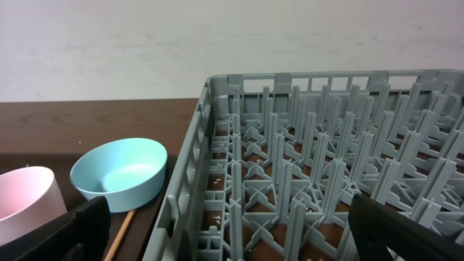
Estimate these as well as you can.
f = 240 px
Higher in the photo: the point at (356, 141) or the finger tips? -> The point at (356, 141).
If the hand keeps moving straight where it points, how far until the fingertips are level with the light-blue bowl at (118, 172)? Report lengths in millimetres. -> 217 mm.
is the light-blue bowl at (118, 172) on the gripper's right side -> No.
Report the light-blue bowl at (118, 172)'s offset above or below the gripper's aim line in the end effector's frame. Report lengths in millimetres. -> Down 132 mm.
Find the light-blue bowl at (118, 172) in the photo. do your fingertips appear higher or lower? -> Lower.
